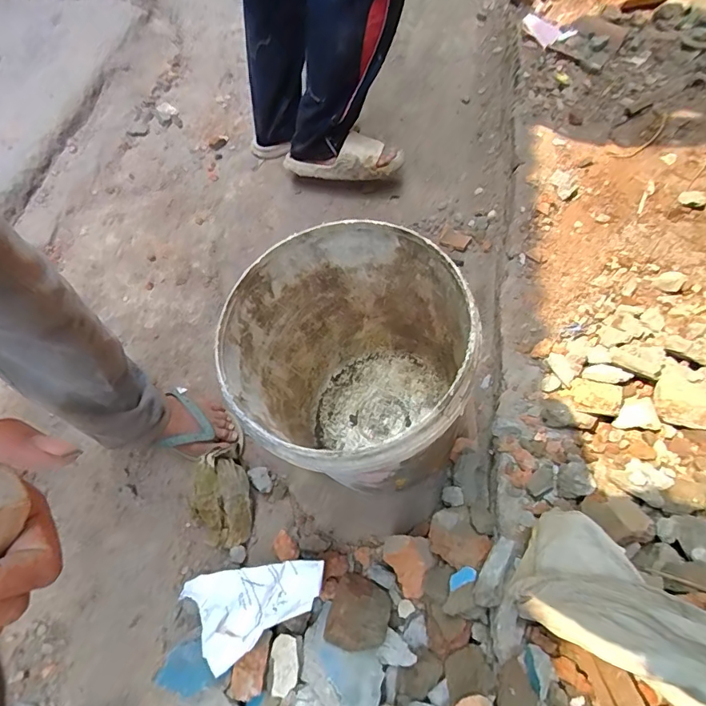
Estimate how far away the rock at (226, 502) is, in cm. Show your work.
Edge pixels: (224, 453), (224, 549)
Actual span ≈ 15.7 cm
Span in the image = 549 − 453 = 96 px
Focal length ≈ 480 px
Depth = focal length × actual span / span in the image = 480 × 15.7 / 96 = 78.5 cm
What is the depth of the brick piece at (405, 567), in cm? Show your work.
Edge pixels: (409, 535), (409, 599)
Actual span ≈ 9.5 cm
Span in the image = 599 − 535 = 64 px
Depth = focal length × actual span / span in the image = 480 × 9.5 / 64 = 71.2 cm
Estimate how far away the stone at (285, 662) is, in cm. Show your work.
Edge pixels: (283, 633), (283, 698)
Actual span ≈ 8.8 cm
Span in the image = 698 − 633 = 65 px
Depth = focal length × actual span / span in the image = 480 × 8.8 / 65 = 65.0 cm
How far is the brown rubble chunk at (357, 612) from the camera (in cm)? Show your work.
Edge pixels: (368, 579), (349, 651)
Actual span ≈ 10.8 cm
Span in the image = √((368 − 349)² + (651 − 579)²) = 74 px
Depth = focal length × actual span / span in the image = 480 × 10.8 / 74 = 70.1 cm
